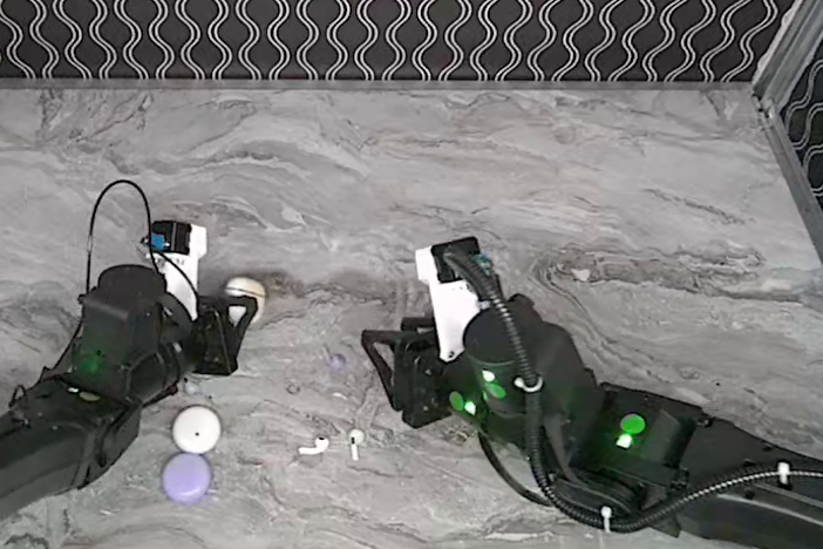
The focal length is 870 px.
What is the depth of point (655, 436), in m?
0.569
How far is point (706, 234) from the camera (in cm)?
108.5
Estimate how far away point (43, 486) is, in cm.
60.1
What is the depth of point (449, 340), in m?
0.694
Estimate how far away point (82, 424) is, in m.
0.642
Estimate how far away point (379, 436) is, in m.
0.913
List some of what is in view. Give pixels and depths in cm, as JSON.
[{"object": "purple round earbud case", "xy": [188, 475], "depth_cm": 87.4}]
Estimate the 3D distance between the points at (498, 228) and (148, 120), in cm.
49.2
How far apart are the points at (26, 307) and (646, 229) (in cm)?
75.3
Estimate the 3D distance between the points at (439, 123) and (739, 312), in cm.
43.3
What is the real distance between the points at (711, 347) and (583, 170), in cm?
27.2
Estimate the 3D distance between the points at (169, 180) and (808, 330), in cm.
77.6
